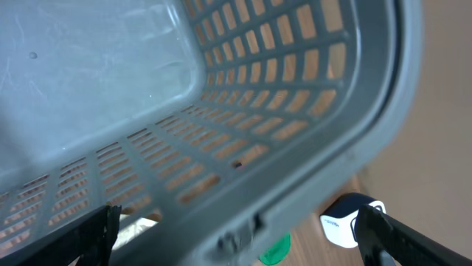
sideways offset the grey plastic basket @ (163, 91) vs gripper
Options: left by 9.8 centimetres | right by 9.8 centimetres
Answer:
left by 9.8 centimetres
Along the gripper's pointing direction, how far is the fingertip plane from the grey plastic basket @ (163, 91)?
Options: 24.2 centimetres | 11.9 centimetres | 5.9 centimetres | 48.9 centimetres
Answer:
24.2 centimetres
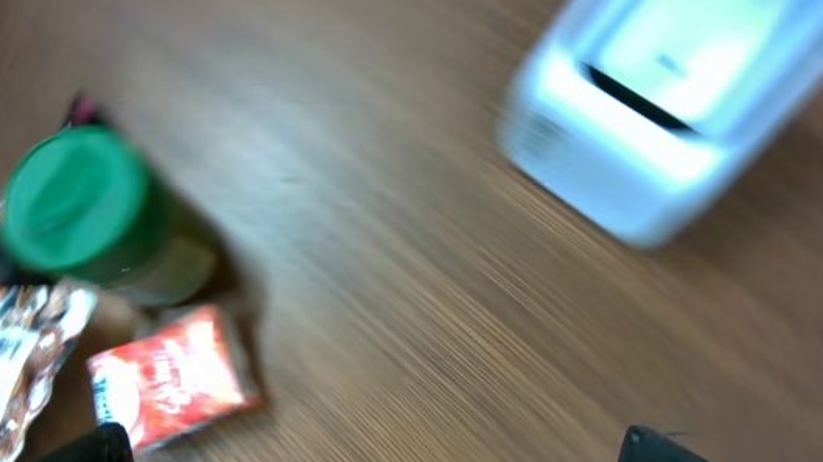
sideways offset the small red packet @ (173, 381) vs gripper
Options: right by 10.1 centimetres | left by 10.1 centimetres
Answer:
left by 10.1 centimetres
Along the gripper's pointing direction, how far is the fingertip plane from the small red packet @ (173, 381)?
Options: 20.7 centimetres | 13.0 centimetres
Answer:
13.0 centimetres
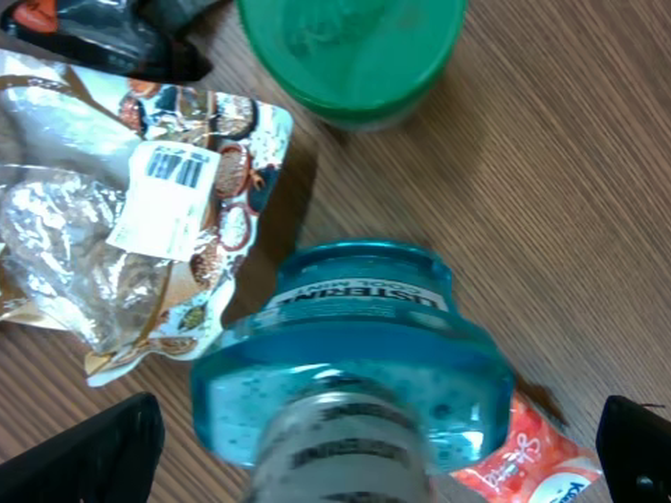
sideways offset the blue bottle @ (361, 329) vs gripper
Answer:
Left by 0.4 centimetres.
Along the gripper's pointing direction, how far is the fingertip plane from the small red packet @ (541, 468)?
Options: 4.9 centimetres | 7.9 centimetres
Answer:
7.9 centimetres
